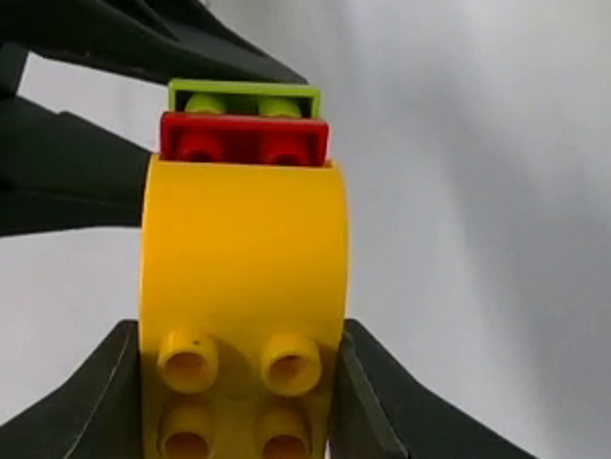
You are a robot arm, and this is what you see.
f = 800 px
3D distance between the surface at 463,279 and the surface at 498,204 (cm): 3.4
camera-nearest of the surface at 463,279 and the surface at 289,258: surface at 289,258
depth reading for the surface at 132,358 (cm): 12.6
viewer distance to the surface at 234,98 (cm): 16.8
the surface at 498,204 vs the surface at 37,25 closest: surface at 37,25
depth at the surface at 143,43 (cm): 17.5
the surface at 37,25–the surface at 234,98 distance (cm): 4.4
